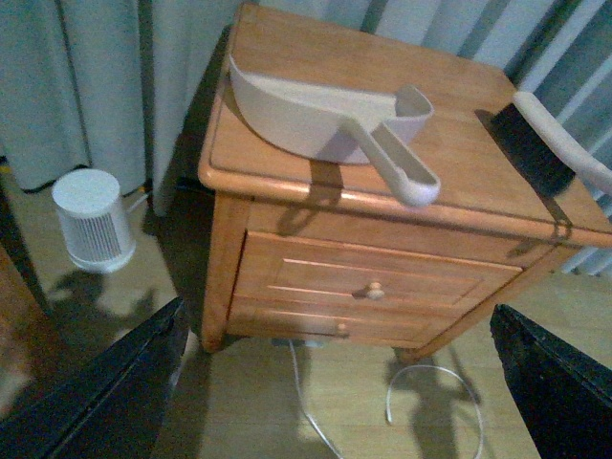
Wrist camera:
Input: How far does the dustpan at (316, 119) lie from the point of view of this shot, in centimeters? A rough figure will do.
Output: It's 34 centimeters away.
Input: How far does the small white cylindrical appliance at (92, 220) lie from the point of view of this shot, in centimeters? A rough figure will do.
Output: It's 66 centimeters away.
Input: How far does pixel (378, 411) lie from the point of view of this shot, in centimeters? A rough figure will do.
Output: It's 73 centimeters away.
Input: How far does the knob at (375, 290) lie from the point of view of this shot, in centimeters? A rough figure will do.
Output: It's 50 centimeters away.
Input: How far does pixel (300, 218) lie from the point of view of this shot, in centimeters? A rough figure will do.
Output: It's 40 centimeters away.
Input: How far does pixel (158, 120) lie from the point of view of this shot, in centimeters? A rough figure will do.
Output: It's 69 centimeters away.
